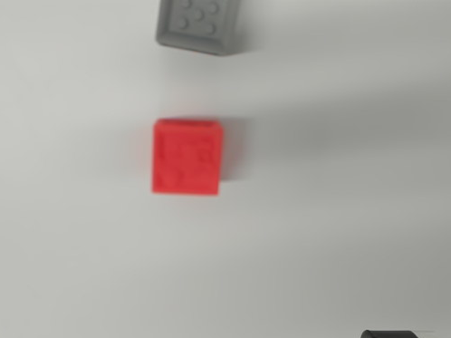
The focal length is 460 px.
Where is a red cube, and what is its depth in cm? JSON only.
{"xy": [186, 144], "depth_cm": 35.7}
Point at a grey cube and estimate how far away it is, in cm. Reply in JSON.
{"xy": [192, 24], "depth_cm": 33.1}
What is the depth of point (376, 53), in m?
0.386
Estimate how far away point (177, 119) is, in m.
0.401
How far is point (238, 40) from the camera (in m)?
0.383
